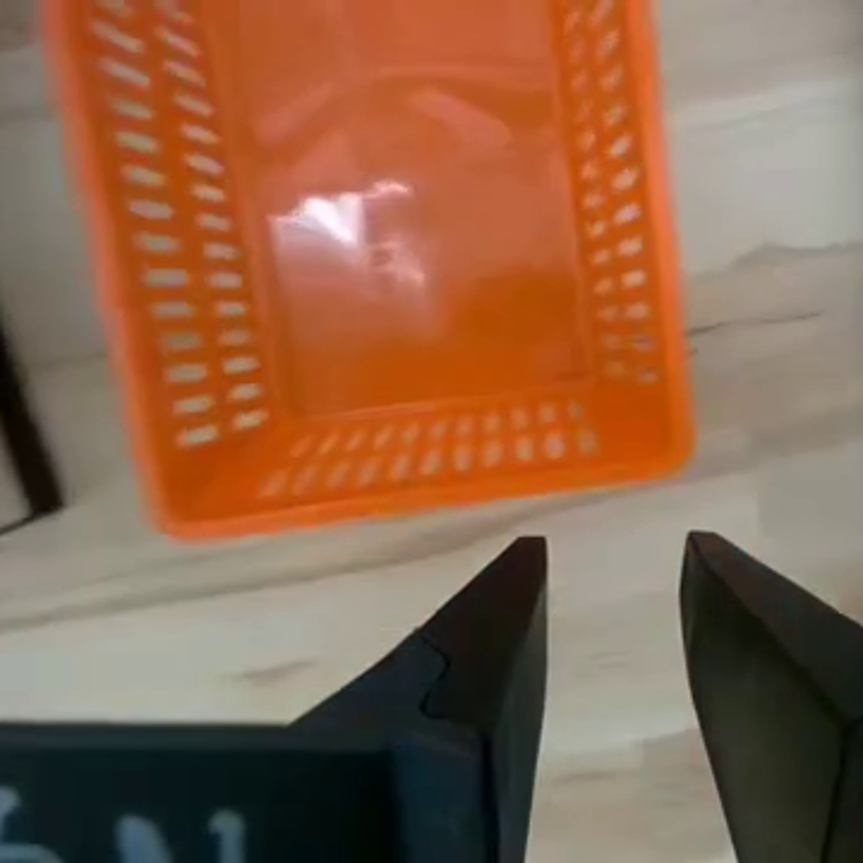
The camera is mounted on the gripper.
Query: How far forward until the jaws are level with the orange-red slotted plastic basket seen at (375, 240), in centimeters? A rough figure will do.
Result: 12
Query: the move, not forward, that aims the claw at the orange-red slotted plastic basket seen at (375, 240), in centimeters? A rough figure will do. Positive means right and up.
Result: -6, 3
